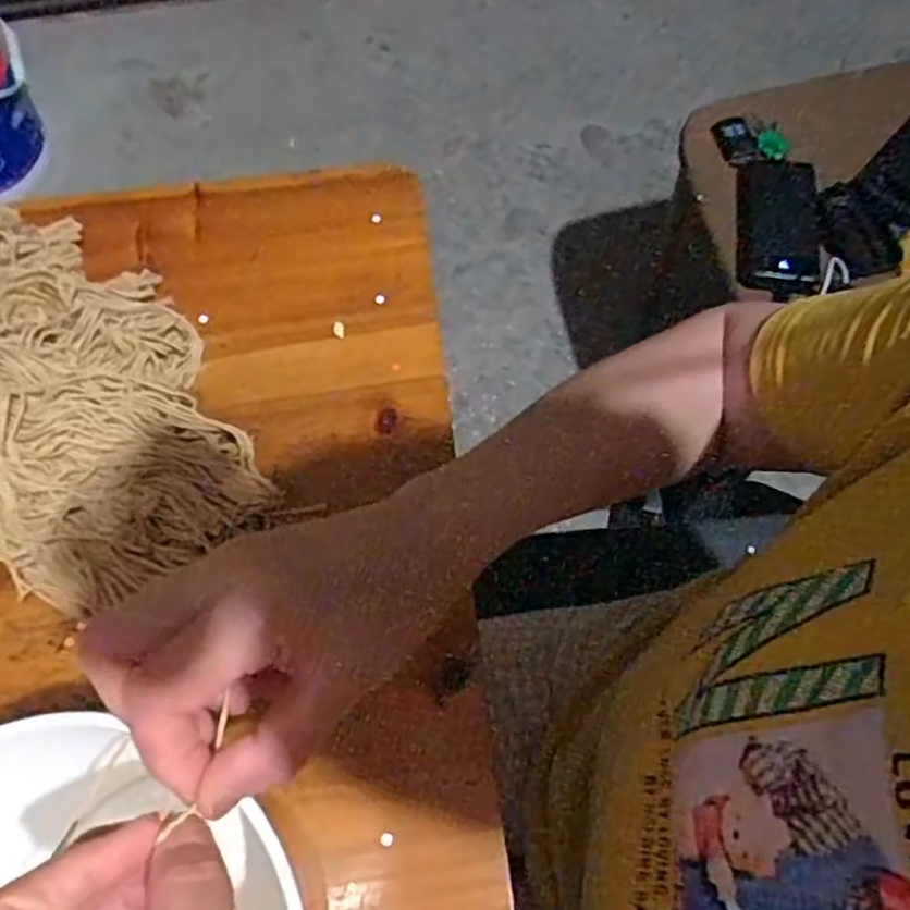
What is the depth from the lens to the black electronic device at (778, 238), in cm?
85.0
